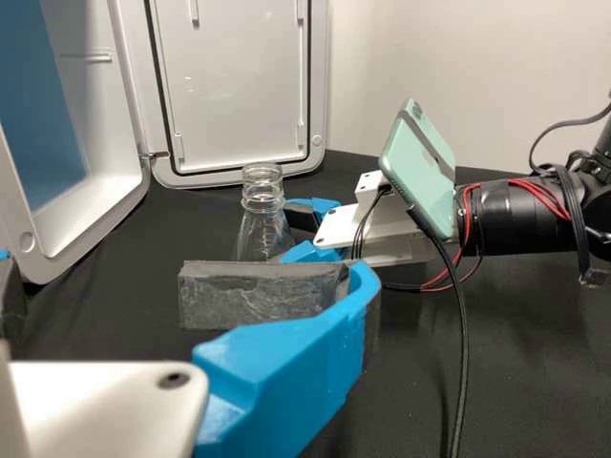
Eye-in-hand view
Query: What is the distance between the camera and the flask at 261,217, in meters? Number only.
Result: 0.365
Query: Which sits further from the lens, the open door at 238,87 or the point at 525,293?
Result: open door at 238,87
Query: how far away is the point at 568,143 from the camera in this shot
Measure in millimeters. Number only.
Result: 677
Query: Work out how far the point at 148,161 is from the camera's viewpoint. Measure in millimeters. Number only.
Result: 608
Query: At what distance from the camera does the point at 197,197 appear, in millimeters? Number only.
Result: 621
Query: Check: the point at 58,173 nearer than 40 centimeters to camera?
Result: Nope.
